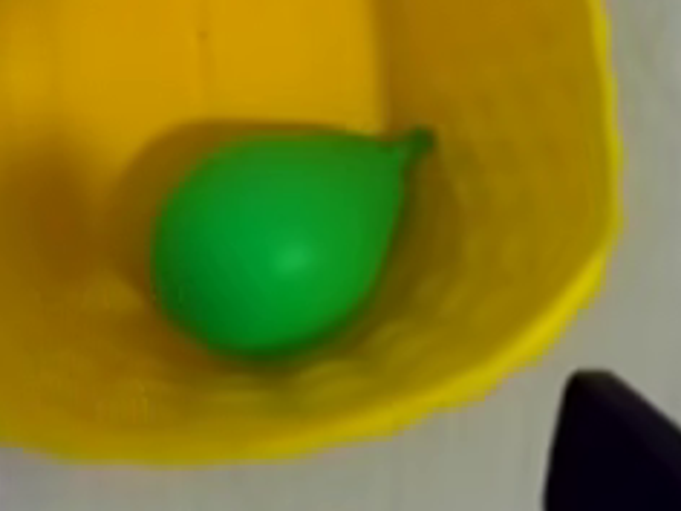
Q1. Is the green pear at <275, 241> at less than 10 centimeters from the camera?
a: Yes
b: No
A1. b

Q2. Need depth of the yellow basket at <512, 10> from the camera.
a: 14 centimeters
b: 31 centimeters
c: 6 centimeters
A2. b

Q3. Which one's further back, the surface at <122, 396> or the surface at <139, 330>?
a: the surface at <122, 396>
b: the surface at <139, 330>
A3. b

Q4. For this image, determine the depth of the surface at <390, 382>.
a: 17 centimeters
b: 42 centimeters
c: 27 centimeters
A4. c

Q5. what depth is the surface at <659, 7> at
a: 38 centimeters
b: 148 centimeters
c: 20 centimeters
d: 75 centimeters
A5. a

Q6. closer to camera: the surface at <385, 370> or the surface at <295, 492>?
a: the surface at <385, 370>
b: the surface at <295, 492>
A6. a

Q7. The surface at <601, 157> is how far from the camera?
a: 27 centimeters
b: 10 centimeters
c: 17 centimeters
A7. a

